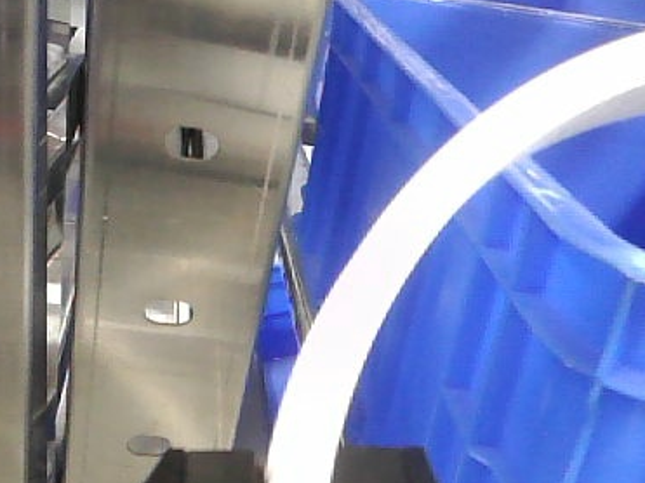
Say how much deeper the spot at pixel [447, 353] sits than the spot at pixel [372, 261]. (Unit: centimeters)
15.9 centimetres.
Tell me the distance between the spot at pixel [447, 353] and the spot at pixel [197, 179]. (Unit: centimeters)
11.1 centimetres.
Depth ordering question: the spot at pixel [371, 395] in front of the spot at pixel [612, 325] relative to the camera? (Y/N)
N.
